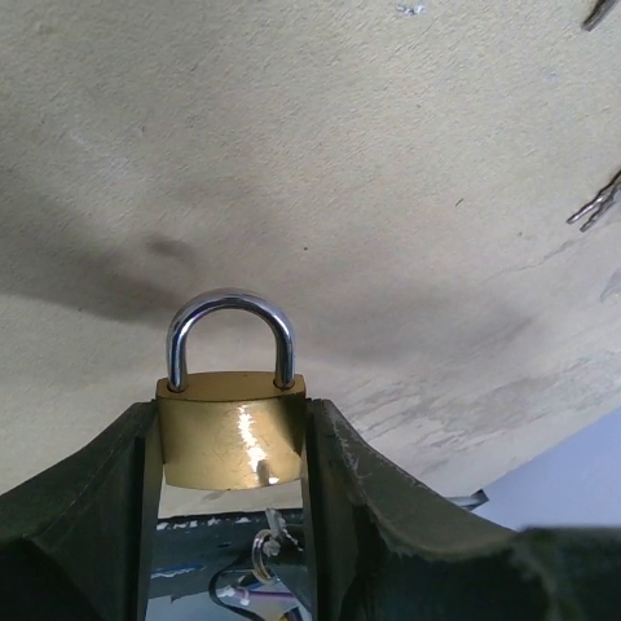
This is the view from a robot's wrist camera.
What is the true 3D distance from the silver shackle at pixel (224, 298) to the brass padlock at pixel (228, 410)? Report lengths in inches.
1.1

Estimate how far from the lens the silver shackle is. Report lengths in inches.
5.0

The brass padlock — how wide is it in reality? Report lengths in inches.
1.5

